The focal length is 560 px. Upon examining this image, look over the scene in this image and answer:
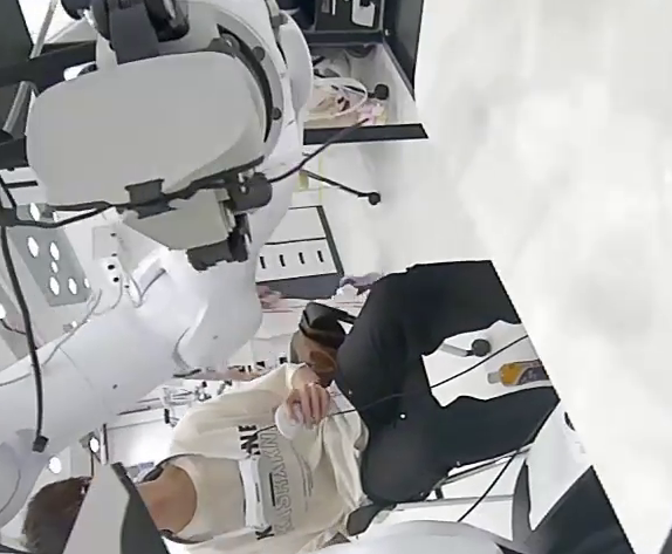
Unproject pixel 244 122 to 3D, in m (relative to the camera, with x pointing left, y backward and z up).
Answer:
(0.024, -0.158, 0.037)

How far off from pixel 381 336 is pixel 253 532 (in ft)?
1.489

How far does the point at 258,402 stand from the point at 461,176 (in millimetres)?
842

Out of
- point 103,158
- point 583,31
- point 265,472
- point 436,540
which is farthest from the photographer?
point 265,472

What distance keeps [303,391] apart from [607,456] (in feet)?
2.904

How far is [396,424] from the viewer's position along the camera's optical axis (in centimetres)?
110.1

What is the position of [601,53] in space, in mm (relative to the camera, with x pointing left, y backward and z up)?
(-129, -288, 111)

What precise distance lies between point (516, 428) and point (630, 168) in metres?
0.843

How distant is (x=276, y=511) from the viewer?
3.395ft

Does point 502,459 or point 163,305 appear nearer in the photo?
point 163,305

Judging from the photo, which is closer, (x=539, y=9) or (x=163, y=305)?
(x=539, y=9)

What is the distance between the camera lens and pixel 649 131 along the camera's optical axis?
0.258 m

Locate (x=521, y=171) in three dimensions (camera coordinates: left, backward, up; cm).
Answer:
(-11.9, -38.1, 6.7)

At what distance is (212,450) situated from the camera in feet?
3.631

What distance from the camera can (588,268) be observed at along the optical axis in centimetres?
31.6

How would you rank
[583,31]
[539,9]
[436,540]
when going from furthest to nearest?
[436,540]
[539,9]
[583,31]

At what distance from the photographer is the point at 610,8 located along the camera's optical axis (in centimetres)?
27.7

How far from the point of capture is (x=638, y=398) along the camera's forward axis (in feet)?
0.908

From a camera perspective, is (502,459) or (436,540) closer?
(436,540)

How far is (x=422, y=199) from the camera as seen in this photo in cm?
238.0

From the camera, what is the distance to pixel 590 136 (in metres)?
0.303

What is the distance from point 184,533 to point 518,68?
934 mm

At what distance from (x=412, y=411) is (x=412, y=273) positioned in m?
0.297
